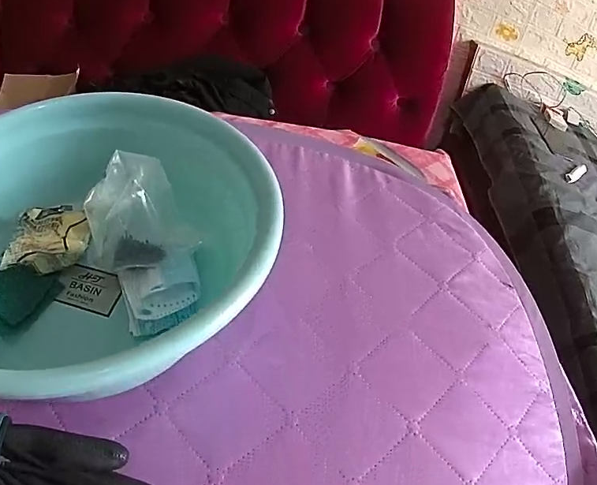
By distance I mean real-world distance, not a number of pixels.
Prompt: How far do you reckon the spot at pixel (98,483) is from the spot at pixel (88,337)? Tell me briefly.
Response: roughly 4.6 in

Prompt: The spot at pixel (324,395) — depth? Tell me briefly.
Response: Roughly 12.3 in from the viewpoint.

Prompt: When you look at this picture and think about how far things are from the camera, which would you say is nearer, the spot at pixel (505,362) or the spot at pixel (88,337)? Tell me briefly.
Response: It's the spot at pixel (88,337).

Prompt: Estimate the distance from the camera to the spot at pixel (217,229). Tell me briefly.
Response: Depth: 13.4 in.

Prompt: Find the depth of the spot at pixel (98,483). Tell me briefly.
Response: Roughly 8.8 in from the viewpoint.

Prompt: whether the spot at pixel (415,166) is farther from the viewer than the spot at pixel (412,226)
Response: Yes

